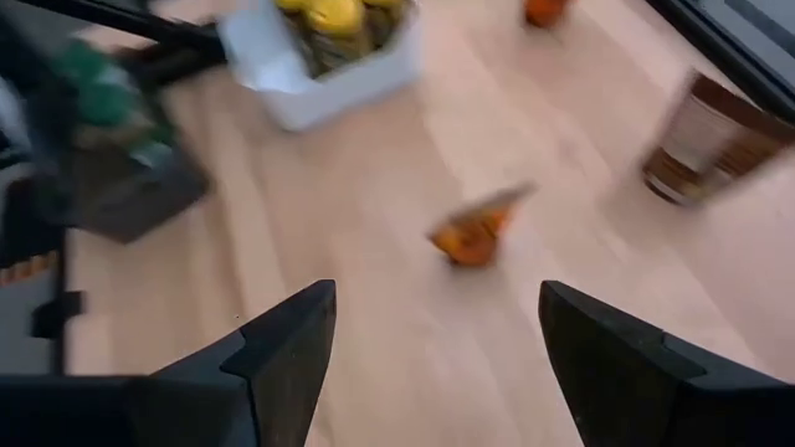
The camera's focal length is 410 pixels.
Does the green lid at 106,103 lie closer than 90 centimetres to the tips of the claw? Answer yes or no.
Yes
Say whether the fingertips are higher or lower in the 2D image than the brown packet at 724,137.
In the 2D image, the fingertips appear lower than the brown packet at 724,137.
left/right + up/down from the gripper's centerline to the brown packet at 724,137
The move is 22.4 centimetres right and 1.4 centimetres up.
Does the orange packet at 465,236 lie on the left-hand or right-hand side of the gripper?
Right!
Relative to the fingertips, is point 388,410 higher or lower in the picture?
Point 388,410 is lower in the picture.
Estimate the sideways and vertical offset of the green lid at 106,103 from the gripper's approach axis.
Aligning the claw with the green lid at 106,103 in the end effector's frame takes 27.8 centimetres left and 3.1 centimetres up.
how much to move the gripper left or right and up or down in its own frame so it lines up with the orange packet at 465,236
To center the orange packet at 465,236 on the tool axis, the gripper moves 4.1 centimetres right and 6.6 centimetres down.
